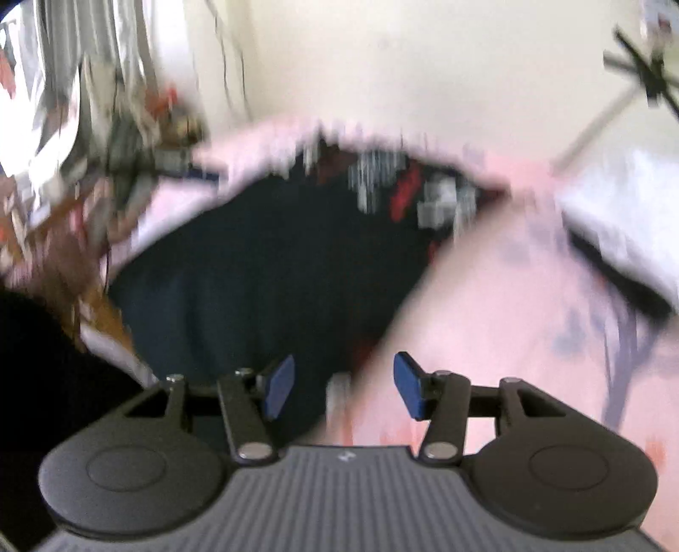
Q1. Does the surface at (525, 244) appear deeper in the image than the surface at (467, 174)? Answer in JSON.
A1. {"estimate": false}

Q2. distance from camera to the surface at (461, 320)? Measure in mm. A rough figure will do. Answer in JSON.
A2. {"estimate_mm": 292}

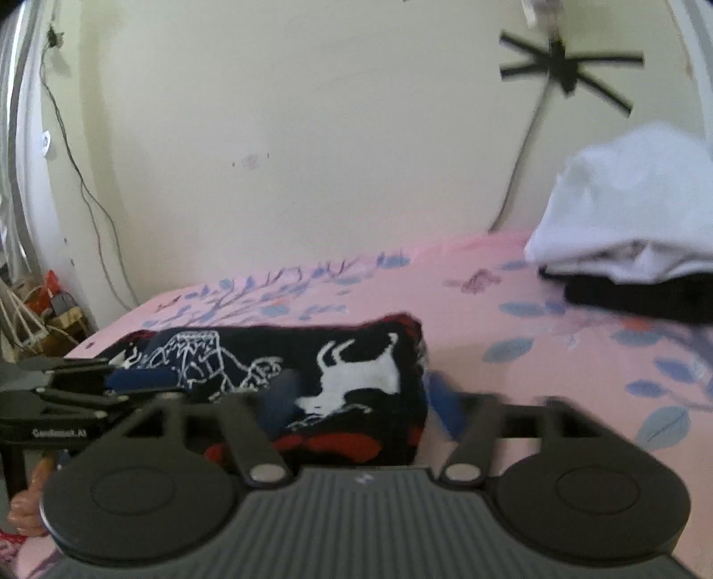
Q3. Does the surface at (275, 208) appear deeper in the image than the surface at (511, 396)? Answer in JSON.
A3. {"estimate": true}

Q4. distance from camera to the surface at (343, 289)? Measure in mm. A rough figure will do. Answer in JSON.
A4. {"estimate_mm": 483}

